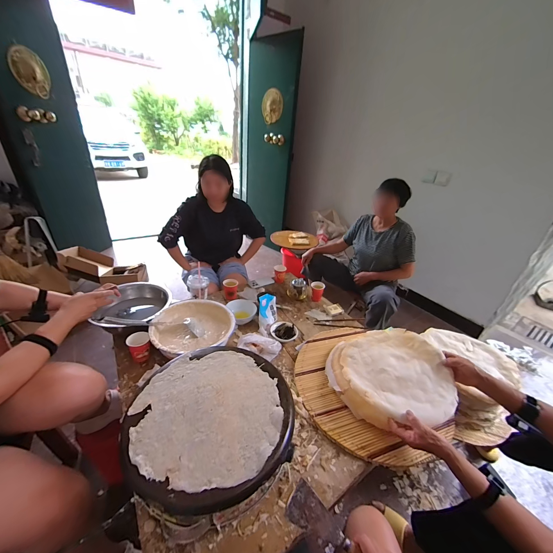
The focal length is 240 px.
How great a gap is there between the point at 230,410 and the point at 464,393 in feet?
2.885

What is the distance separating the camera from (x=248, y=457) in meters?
0.510

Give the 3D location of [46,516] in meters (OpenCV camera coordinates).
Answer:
(-0.495, 0.517, 0.541)

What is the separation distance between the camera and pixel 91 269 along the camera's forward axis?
7.044 feet

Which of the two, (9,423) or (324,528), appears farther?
(9,423)

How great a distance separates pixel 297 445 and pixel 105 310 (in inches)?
36.25

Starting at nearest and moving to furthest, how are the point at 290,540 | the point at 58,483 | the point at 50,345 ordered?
the point at 290,540, the point at 58,483, the point at 50,345

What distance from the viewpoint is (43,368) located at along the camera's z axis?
25.72 inches

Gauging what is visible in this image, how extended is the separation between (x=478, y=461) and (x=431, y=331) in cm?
64.3

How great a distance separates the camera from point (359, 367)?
2.733ft

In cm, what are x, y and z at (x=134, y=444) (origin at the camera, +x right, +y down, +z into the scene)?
(-29.6, 35.0, 52.0)

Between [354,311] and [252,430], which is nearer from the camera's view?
[252,430]

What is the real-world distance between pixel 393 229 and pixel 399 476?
4.205 feet

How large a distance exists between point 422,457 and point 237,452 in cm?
50.8

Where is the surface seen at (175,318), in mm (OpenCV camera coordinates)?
(-423, 173, 1033)

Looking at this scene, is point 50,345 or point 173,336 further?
point 173,336

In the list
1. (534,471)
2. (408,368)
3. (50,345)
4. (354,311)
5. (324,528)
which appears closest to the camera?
(324,528)

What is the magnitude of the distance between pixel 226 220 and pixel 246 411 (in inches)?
53.34

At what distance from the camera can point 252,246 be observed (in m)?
1.781

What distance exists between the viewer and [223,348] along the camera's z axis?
76.7 centimetres

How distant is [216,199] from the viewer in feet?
5.031

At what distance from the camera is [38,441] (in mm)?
1038

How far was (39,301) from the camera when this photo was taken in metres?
0.884
